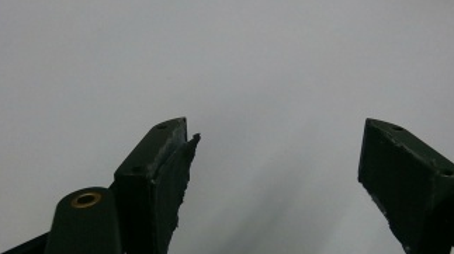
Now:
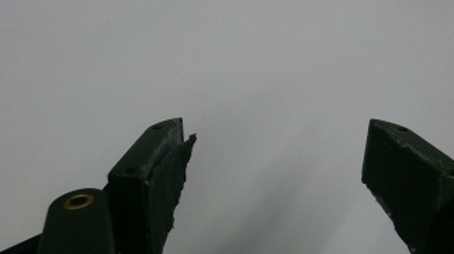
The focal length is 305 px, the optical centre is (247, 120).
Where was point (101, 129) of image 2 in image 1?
[92, 135]
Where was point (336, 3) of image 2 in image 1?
[328, 3]
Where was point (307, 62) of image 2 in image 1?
[299, 63]
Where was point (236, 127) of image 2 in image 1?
[228, 130]
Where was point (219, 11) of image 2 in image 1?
[211, 13]
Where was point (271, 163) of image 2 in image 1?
[264, 166]
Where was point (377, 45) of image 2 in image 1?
[369, 45]
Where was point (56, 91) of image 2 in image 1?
[47, 97]
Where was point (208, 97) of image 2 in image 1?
[200, 100]
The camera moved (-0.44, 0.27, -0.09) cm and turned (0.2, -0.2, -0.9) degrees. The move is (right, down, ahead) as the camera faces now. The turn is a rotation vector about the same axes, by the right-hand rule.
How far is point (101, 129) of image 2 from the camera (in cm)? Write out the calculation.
Same point in image 1: (92, 135)
Lens distortion: small
Corrected for the turn = (92, 135) rotated by (-0.2, 0.2, 0.9) degrees = (93, 134)
Disparity in x = 93 - 101 = -8 px, too small to triangulate
Estimated depth ≈ 18.7 cm
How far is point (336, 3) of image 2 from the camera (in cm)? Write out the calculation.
Same point in image 1: (328, 3)
Lens distortion: small
Corrected for the turn = (328, 3) rotated by (-0.2, 0.2, 0.9) degrees = (331, 5)
Disparity in x = 331 - 336 = -5 px, too small to triangulate
Estimated depth ≈ 27.3 cm
